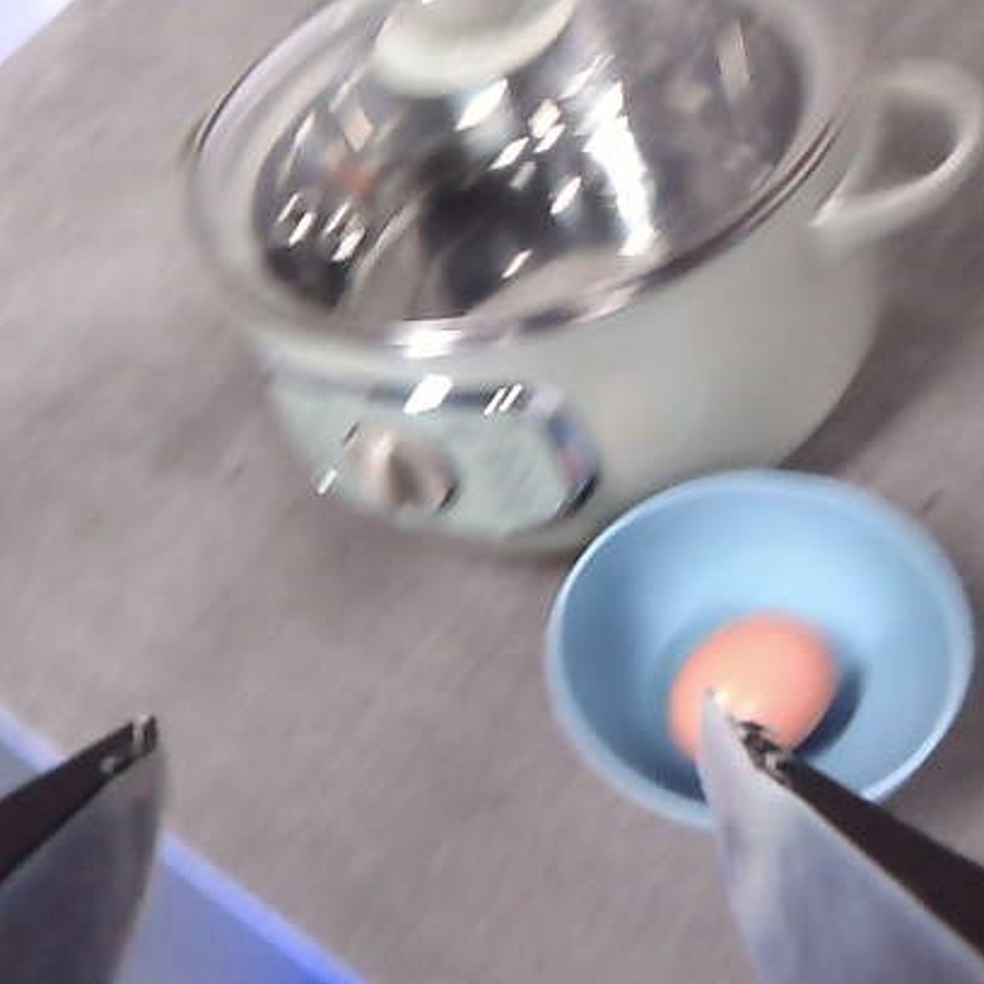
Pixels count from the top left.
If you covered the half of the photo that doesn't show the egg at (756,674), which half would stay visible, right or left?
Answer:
Right
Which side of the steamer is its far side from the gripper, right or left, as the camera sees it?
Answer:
Right
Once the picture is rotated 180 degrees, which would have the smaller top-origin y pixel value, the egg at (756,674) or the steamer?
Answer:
The egg
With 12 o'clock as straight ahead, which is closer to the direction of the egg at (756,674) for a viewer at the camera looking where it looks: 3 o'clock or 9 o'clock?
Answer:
3 o'clock
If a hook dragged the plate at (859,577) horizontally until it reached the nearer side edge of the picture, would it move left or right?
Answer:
Right
